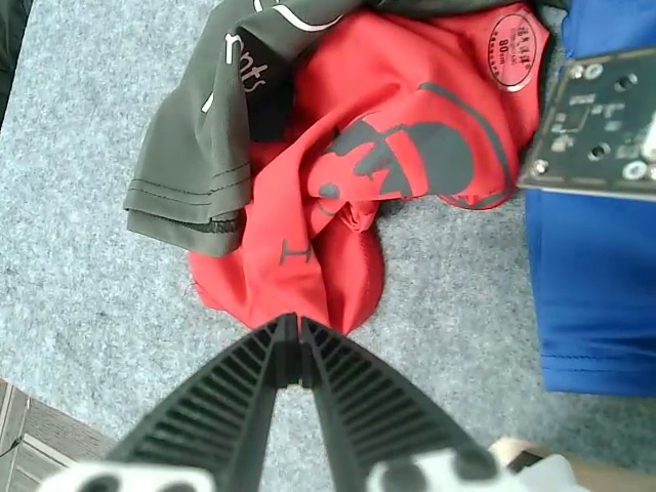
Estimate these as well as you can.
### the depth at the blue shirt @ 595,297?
8.0 inches.

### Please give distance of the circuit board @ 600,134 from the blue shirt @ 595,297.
4.4 inches.

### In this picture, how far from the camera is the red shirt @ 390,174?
7.7 inches.

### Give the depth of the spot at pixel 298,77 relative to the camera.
10.0 inches.

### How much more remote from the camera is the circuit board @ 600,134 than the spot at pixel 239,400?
0.8 inches.

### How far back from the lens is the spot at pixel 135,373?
12.2 inches.

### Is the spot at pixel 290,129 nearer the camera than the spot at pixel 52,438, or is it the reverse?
The spot at pixel 290,129.

